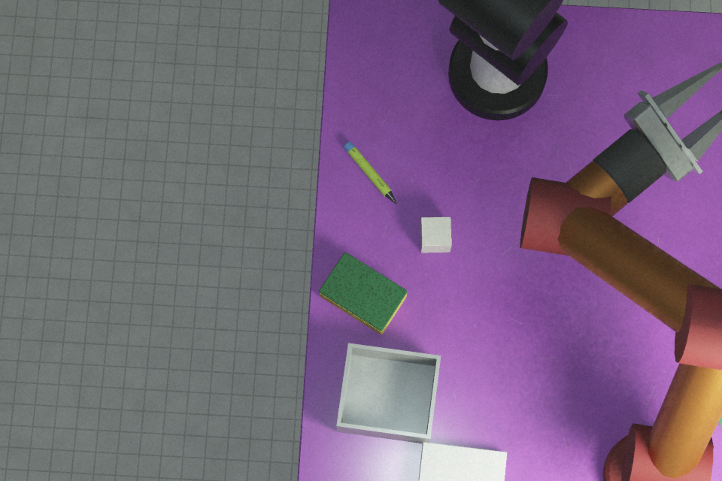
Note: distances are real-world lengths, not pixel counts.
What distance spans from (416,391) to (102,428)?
1034 millimetres

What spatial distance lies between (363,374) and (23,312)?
1.115 metres

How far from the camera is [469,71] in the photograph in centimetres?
221.2

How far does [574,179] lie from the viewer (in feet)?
6.258

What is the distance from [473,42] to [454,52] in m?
0.167

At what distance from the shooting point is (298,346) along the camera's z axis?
9.918 feet

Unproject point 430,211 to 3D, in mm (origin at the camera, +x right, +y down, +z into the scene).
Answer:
(97, -40, 2198)

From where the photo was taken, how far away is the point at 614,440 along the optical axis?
2.120 meters

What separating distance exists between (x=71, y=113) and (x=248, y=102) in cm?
35.3

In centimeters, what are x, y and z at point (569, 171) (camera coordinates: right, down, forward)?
(29.3, -9.7, 221.2)

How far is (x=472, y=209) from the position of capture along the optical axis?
2.199 meters

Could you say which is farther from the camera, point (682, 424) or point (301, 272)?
point (301, 272)

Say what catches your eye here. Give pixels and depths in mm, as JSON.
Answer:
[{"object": "sponge", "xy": [362, 293], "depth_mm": 2135}, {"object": "marker", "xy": [369, 171], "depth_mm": 2198}]

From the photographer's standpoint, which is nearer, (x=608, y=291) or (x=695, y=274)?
(x=695, y=274)

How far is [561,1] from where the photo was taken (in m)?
1.912

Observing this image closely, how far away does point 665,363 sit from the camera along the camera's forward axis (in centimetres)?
214.5

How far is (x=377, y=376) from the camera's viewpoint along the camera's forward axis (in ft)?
7.015

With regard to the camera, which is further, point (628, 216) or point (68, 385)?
point (68, 385)
